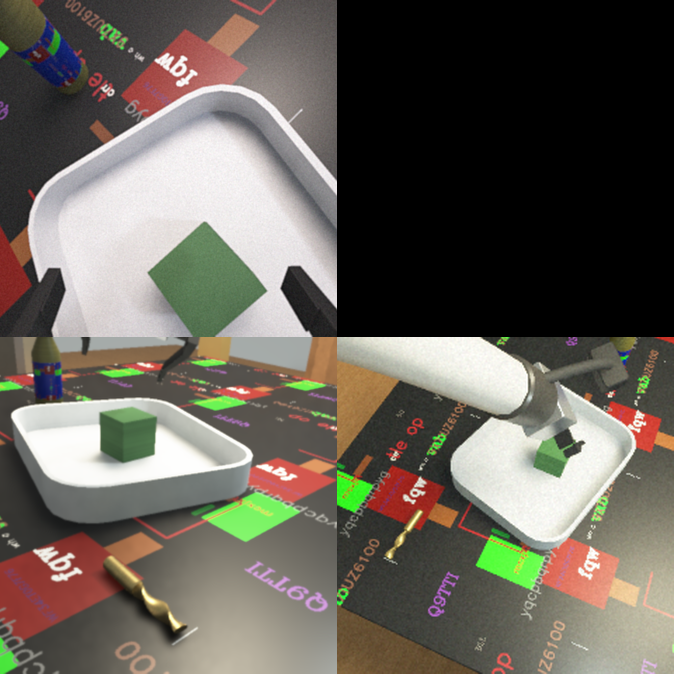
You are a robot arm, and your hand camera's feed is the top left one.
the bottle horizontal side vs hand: Left
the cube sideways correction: Right 2.7 cm
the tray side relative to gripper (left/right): Right
